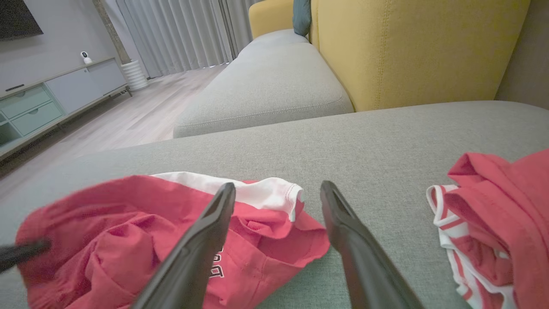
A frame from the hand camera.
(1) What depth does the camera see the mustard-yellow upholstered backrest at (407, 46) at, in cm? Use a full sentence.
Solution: The distance between the lens and the mustard-yellow upholstered backrest at (407, 46) is 42.7 centimetres.
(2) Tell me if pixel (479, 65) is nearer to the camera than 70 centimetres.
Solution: Yes.
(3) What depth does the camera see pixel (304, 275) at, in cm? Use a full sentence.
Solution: From the lens, pixel (304, 275) is about 17.5 centimetres away.
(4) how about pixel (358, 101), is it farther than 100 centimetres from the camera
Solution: No.
